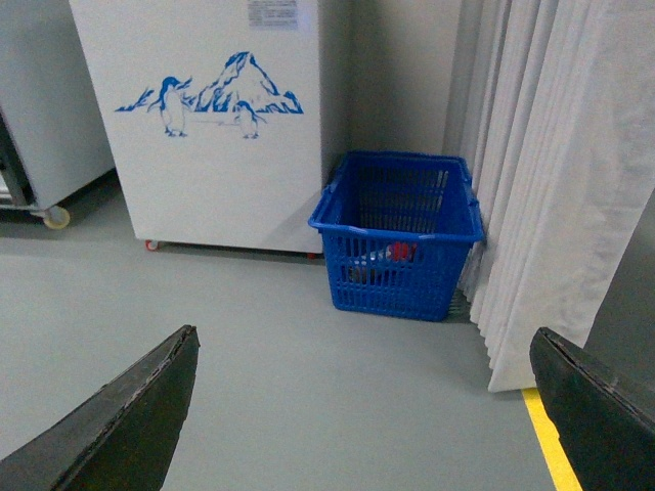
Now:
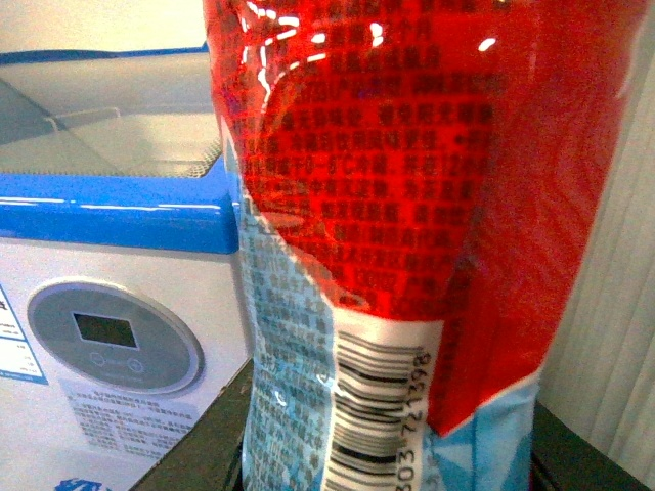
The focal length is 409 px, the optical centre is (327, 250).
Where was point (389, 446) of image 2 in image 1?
out of view
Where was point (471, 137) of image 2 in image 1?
out of view
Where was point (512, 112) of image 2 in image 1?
out of view
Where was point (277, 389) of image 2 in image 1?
moved
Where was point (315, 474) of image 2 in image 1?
out of view
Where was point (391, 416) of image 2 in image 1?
out of view
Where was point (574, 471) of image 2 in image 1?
on the gripper
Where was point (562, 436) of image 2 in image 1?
on the gripper
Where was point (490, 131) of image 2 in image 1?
out of view
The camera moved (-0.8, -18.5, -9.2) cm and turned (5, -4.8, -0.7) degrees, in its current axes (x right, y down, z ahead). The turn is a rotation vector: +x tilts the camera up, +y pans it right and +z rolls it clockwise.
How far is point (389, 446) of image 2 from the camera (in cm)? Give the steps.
Same point in image 1: out of view, so can't triangulate
Estimated depth ≈ 5.8 cm
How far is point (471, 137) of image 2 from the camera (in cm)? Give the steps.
Same point in image 1: out of view, so can't triangulate
Estimated depth ≈ 5.3 cm
